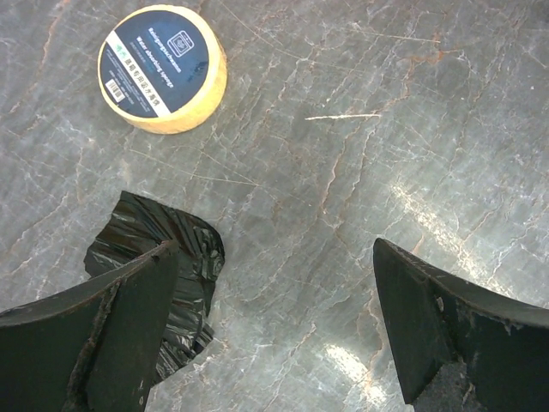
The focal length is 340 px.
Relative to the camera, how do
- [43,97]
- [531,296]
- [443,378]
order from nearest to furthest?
[443,378]
[531,296]
[43,97]

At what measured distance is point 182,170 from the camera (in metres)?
0.313

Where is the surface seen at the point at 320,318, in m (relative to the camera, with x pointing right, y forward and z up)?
(0.036, 0.296, -0.099)

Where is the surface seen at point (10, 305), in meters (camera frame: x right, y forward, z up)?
(-0.252, 0.311, -0.092)

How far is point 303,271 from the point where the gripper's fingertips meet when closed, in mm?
157

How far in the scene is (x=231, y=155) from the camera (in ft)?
1.021

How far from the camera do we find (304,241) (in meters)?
0.302

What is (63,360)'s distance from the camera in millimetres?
70

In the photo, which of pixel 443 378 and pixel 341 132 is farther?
pixel 341 132

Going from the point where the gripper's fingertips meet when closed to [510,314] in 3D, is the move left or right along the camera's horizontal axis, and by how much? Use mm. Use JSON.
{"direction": "right", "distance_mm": 51}

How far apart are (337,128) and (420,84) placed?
0.087 metres

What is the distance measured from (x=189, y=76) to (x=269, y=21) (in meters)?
0.104

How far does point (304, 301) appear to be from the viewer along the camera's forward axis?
0.298 m

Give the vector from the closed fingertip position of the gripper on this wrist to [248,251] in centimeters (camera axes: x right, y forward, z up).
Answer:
(-2.6, 15.4, -2.0)

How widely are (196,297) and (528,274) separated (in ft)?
0.950

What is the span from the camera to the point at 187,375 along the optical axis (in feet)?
0.978

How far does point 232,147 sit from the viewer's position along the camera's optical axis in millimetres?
312

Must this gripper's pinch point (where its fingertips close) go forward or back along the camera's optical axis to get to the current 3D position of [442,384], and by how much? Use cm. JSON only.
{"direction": "back", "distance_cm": 6.1}

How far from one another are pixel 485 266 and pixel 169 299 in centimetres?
27.4

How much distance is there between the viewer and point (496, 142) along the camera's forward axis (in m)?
0.300

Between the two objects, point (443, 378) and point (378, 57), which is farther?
point (378, 57)

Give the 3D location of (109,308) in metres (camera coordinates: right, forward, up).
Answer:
(-0.045, 0.088, -0.027)

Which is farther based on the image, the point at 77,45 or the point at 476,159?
the point at 77,45

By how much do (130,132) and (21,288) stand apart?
178mm

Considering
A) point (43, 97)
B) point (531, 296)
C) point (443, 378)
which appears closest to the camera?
point (443, 378)

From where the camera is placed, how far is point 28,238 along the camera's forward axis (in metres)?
0.315

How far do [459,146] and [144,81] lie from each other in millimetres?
281
